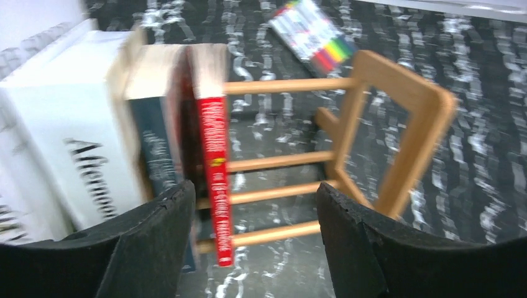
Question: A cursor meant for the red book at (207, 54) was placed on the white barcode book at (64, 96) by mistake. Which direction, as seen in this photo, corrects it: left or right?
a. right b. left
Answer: a

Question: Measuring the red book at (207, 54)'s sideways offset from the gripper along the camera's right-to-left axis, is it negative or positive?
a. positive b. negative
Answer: a

